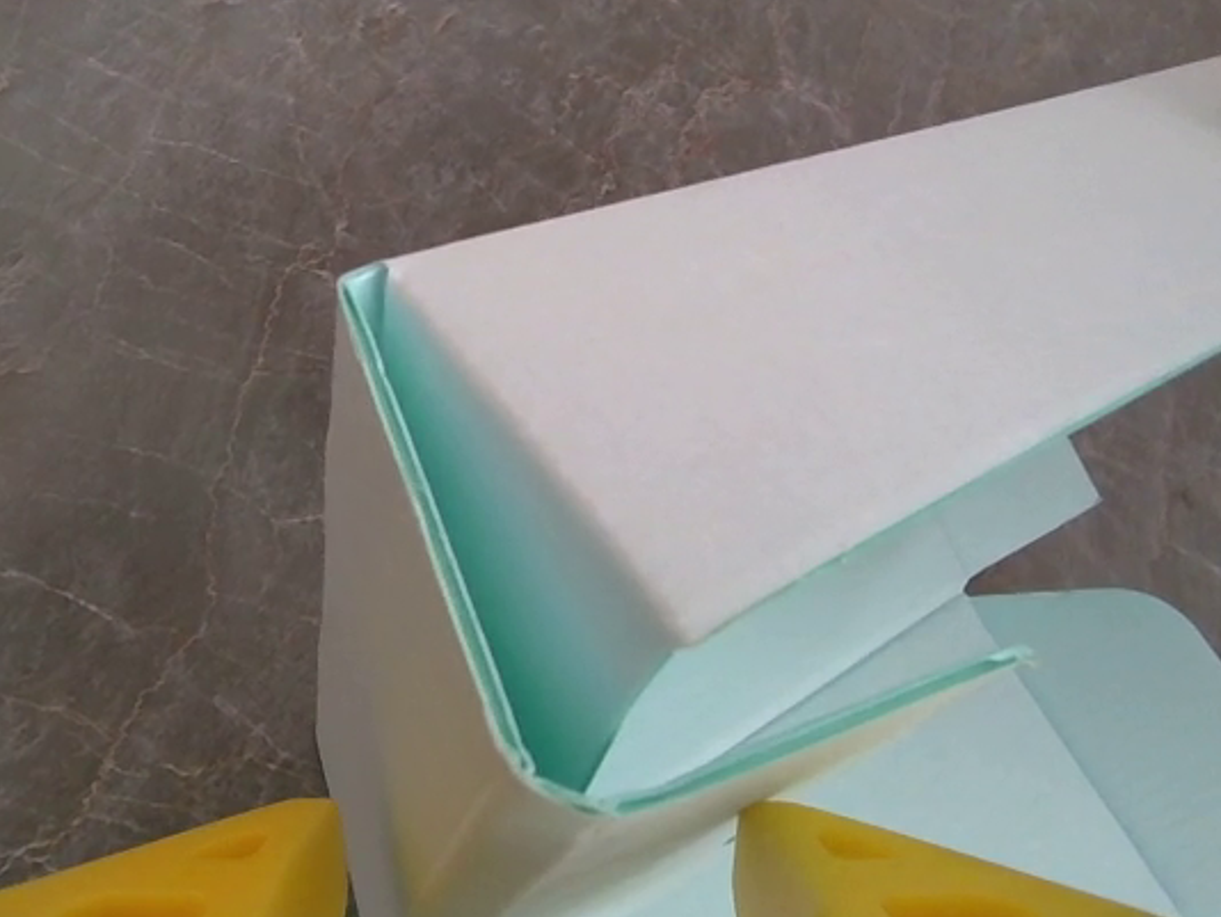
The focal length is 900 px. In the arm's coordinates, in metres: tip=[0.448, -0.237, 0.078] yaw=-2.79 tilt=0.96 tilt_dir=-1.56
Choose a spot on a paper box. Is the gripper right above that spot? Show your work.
Paper box: at (769, 392)
Spot straight below the gripper: (383, 869)
Gap right in the image ≈ -0.003 m
Gap up in the image ≈ 0.027 m
Image right, in the arm's axes = (cos(yaw), sin(yaw)) = (cos(-2.79), sin(-2.79)) = (-0.939, -0.344)
Image up, in the arm's axes = (-sin(yaw), cos(yaw)) = (0.344, -0.939)
Move = gap right × image right + gap up × image up = -0.003 × (-0.939, -0.344) + 0.027 × (0.344, -0.939) = (0.012, -0.024) m
Goal = tip + move = (0.448, -0.237) + (0.012, -0.024) = (0.460, -0.261) m
Length of the move = √(0.012² + (-0.024)²) = 0.027 m
Lined up (within 0.02 m)? 0.027 ≥ 0.02, so no
